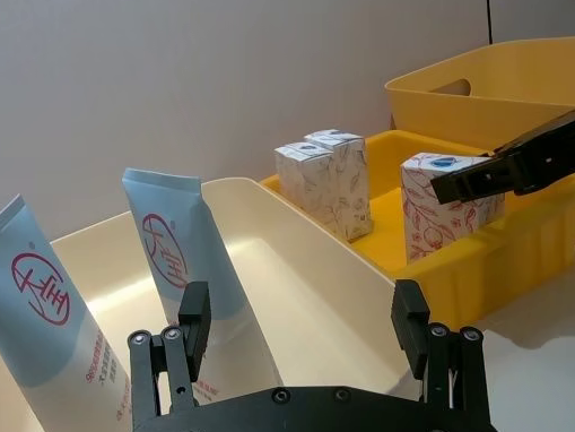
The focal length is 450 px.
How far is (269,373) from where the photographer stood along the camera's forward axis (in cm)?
22.5

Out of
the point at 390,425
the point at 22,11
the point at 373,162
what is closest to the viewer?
the point at 390,425

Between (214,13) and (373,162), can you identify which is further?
(373,162)

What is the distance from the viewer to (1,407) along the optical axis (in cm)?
29.2

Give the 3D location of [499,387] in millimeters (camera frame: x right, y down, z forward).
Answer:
(125, 101, 260)

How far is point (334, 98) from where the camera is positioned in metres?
0.51

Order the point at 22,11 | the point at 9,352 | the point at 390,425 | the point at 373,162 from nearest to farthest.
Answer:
the point at 390,425, the point at 9,352, the point at 22,11, the point at 373,162

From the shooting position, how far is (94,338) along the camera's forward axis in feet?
0.75

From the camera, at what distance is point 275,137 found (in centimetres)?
49.8

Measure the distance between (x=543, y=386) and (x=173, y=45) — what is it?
1.339 ft

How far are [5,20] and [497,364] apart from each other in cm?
46.2

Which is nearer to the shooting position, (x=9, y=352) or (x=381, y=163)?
(x=9, y=352)

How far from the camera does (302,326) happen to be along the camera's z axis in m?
0.35

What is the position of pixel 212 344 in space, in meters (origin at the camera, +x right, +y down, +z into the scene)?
(-0.034, 0.059, 0.203)

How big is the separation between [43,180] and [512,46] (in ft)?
1.84

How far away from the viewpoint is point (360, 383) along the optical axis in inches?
11.29

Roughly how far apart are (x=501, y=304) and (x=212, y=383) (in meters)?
0.21

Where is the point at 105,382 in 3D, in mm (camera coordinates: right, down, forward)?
(-90, 83, 219)

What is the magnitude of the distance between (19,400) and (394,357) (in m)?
0.27

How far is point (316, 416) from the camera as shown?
0.12 m

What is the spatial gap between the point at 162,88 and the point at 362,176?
0.21 m

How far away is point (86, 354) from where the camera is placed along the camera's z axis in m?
0.21

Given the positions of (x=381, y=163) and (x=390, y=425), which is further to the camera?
(x=381, y=163)
